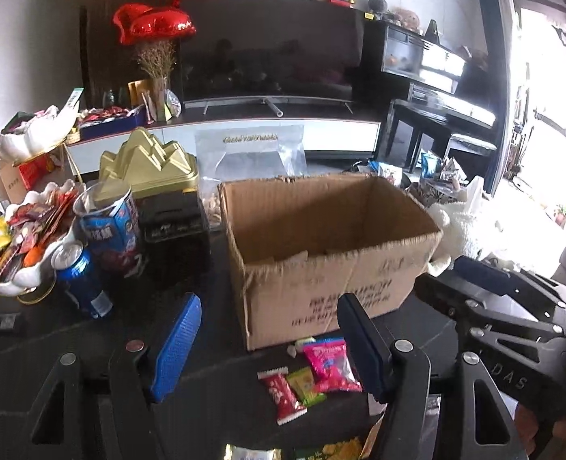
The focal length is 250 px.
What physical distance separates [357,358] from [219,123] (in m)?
1.321

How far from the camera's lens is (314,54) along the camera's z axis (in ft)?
4.287

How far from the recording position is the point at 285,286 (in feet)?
0.697

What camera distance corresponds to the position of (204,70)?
4.024 feet

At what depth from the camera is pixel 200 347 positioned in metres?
0.278

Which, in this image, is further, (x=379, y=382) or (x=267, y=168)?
(x=267, y=168)

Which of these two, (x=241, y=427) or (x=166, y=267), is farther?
(x=166, y=267)

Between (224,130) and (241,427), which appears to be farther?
(224,130)

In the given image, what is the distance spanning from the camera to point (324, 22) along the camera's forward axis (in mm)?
1151

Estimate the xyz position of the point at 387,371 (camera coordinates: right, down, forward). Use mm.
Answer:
(33, 44, 64)

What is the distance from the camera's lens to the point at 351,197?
36.6 centimetres

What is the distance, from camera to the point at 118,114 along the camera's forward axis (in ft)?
3.470

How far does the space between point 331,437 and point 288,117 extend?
1.381m

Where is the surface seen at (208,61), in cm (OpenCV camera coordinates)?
(-43.0, -101.3, 119.5)

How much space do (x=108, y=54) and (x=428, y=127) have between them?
2.273 metres

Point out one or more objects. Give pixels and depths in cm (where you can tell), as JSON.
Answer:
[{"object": "cardboard box", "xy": [328, 252]}, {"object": "table", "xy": [48, 342]}, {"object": "pink packet", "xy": [331, 367], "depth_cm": 24.4}, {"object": "red packet", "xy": [281, 393], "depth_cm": 22.8}, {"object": "gold-ended white bar", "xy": [252, 457]}, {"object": "small green packet", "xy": [304, 384], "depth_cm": 24.3}]

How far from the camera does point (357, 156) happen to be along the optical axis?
154.9cm

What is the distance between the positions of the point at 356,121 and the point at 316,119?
27.0 centimetres
